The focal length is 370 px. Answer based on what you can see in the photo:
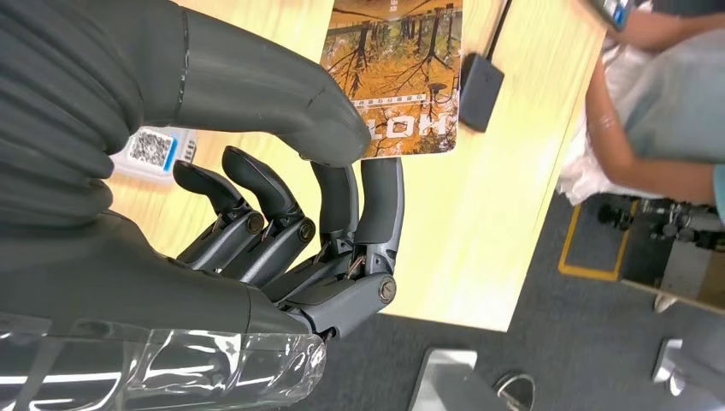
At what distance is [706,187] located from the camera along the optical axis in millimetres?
648

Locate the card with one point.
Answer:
(398, 69)
